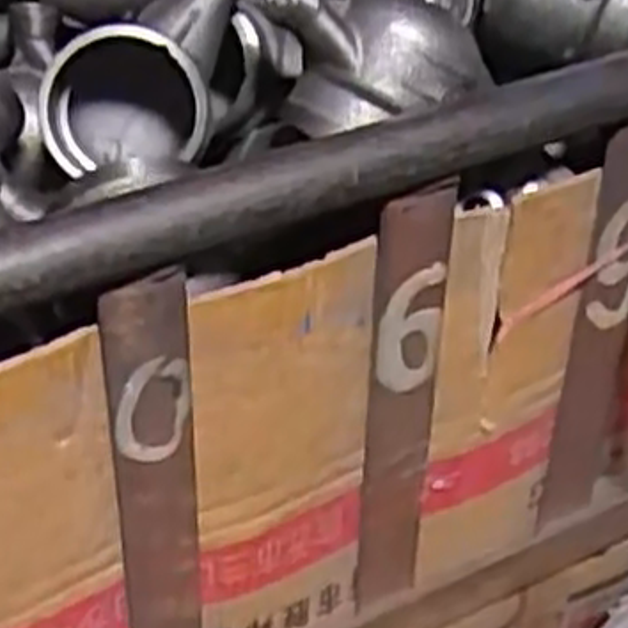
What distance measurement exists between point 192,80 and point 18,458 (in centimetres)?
20.3

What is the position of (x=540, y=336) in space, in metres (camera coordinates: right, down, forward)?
(0.126, 0.012, 0.690)

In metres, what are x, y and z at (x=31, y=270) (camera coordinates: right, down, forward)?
(-0.110, -0.017, 0.474)

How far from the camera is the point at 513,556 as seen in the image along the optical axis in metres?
0.787

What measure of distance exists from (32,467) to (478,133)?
0.250 m

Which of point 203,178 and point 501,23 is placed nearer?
point 203,178

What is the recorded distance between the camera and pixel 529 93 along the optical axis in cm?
57.8

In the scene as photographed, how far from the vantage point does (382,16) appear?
58.7 centimetres

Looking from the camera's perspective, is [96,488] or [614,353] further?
[614,353]

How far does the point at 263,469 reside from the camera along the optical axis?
628mm

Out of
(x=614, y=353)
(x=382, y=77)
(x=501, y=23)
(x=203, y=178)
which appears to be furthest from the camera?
(x=614, y=353)

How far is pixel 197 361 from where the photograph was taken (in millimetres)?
566

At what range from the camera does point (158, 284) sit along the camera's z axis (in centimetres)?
52.4

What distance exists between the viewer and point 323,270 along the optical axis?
0.579 meters

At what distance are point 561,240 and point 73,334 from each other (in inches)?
10.64

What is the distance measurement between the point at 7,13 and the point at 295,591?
1.188ft

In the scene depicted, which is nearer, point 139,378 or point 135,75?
point 139,378

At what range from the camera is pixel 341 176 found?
53.3cm

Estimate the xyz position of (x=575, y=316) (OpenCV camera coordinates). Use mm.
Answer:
(147, 2, 695)

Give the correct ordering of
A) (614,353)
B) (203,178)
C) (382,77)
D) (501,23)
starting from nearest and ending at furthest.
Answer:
(203,178), (382,77), (501,23), (614,353)

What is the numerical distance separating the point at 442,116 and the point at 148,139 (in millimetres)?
175

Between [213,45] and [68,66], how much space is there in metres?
0.084

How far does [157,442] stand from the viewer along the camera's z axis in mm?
575
